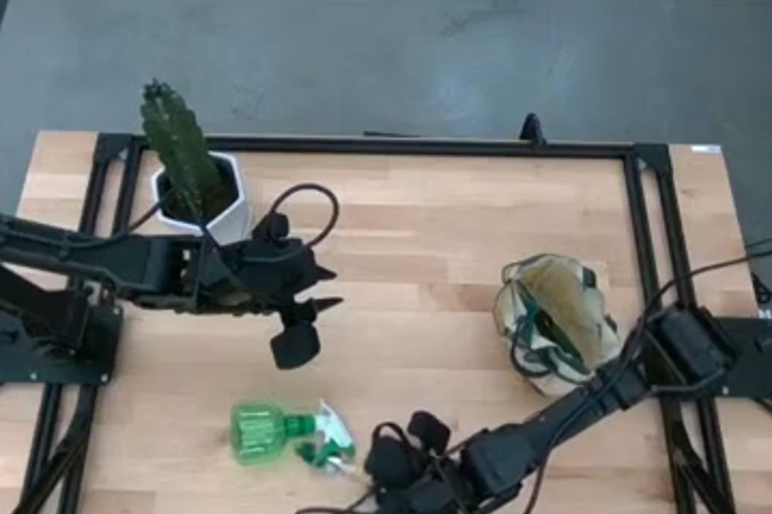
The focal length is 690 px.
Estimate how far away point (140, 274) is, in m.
0.722
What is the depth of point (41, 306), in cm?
87.9
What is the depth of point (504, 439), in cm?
75.3
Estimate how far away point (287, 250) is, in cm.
79.0
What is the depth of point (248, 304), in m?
0.798
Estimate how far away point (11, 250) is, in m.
0.682
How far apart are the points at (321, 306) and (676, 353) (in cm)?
40.8
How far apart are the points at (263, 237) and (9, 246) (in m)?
0.290
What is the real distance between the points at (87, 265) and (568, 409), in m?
0.520
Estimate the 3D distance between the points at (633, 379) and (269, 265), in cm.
38.6
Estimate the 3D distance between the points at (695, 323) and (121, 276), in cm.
58.9
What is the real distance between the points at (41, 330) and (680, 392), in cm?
76.6
